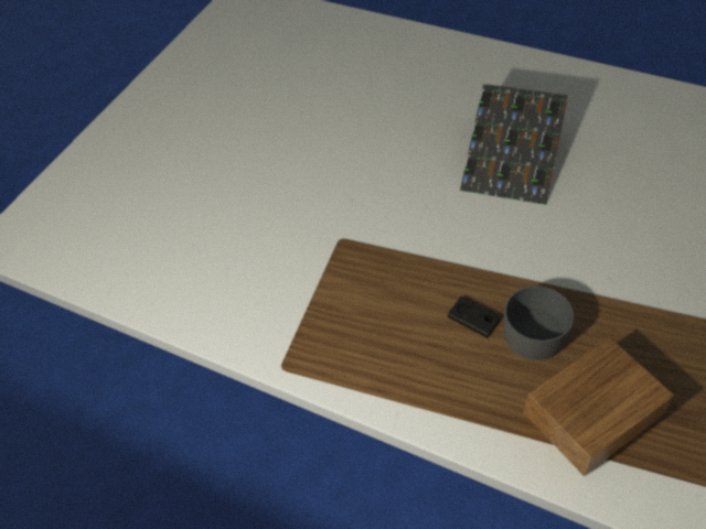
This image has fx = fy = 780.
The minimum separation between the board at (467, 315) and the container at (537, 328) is 0.3 inches.
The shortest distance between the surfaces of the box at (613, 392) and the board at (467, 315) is 4.2 inches.
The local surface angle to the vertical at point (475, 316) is 89 degrees.
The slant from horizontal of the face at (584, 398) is 0 degrees.
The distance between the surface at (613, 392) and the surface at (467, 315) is 8.3 inches.
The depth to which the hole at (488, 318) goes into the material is 0.3 inches.
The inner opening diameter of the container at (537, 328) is 3.2 inches.
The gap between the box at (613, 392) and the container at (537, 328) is 1.3 inches.
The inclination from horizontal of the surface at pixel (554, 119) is 24 degrees.
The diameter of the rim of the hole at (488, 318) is 0.5 inches.
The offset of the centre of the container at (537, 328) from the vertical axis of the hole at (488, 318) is 2.4 inches.
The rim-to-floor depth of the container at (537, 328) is 1.8 inches.
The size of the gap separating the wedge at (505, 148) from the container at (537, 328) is 7.5 inches.
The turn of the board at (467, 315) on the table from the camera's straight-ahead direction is 50 degrees.
